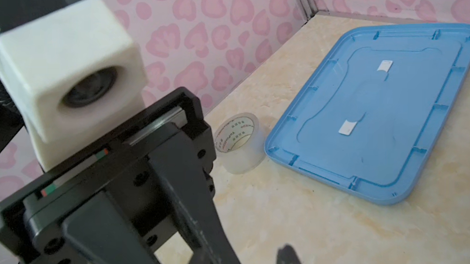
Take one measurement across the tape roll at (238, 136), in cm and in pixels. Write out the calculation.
Physical size: about 10.2 cm
Opposite edges: (231, 117), (249, 170)
Size in the image = sqrt((249 - 231)^2 + (170 - 117)^2) = 56 px
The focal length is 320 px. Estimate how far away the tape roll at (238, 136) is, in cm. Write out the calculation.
Depth = focal length * physical size / size in the image = 320 * 10.2 / 56 = 58.3 cm
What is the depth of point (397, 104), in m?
0.477
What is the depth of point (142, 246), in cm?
12.0
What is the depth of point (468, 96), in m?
0.434
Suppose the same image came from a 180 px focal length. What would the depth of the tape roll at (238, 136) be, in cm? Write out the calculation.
Depth = focal length * physical size / size in the image = 180 * 10.2 / 56 = 32.8 cm
